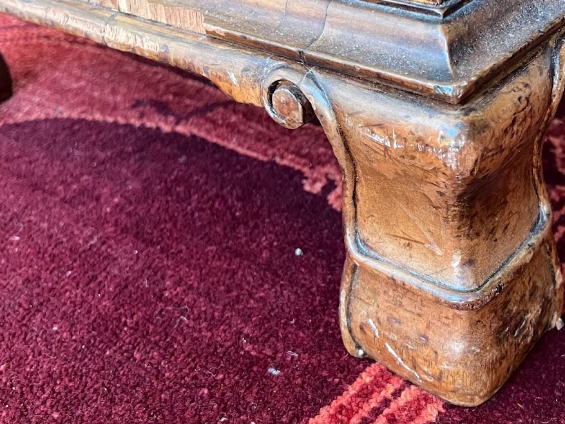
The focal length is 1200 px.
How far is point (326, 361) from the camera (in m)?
0.62
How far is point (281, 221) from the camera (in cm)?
73.2
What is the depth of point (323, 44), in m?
0.53
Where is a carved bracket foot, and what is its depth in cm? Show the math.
Position in the image: (444, 214)
Opposite edges: (438, 102), (454, 403)
Span in the image = √((454 − 438)² + (403 − 102)²) = 301 px
Real span ≈ 14.0 cm
Distance from the camera = focal length × real span / span in the image = 1200 × 14.0 / 301 = 55.8 cm
